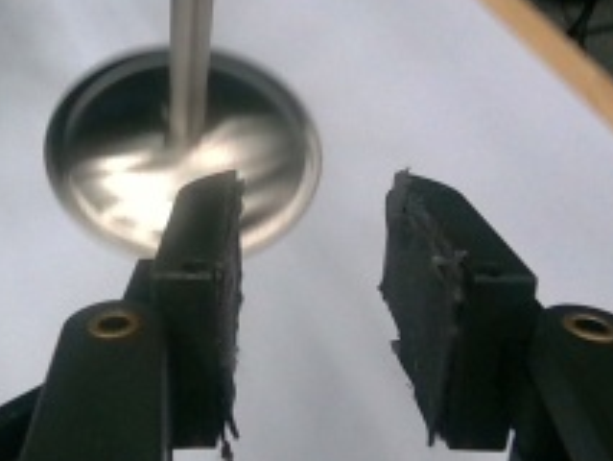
**Question:** Looking at this photo, what's the depth of the surface at (277, 396) in mm?
**Answer:** 274 mm.

**Question:** Estimate the distance from the camera to the surface at (18, 390). Give it in mm.
**Answer:** 252 mm.

**Question:** What's the camera's distance to the surface at (153, 376) in mm?
**Answer:** 63 mm.

